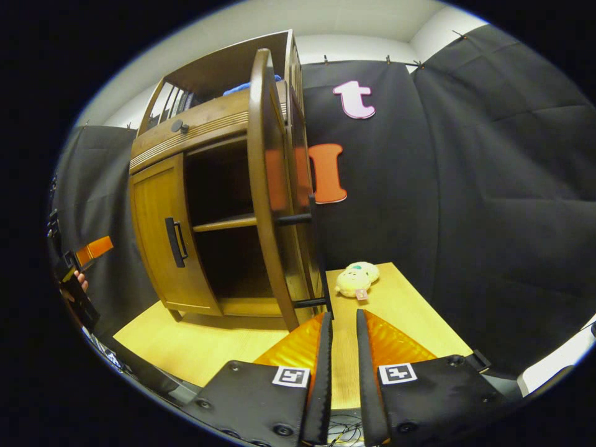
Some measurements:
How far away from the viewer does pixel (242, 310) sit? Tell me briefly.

Roughly 57 centimeters from the viewpoint.

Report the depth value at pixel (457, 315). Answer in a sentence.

The depth is 73 centimeters.

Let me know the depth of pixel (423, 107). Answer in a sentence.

It's about 76 centimeters away.

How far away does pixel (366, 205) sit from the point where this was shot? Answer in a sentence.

Pixel (366, 205) sits about 95 centimeters away.

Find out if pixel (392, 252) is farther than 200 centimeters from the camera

no

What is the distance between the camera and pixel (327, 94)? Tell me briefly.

About 85 centimeters.

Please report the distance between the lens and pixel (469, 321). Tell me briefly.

Roughly 64 centimeters.

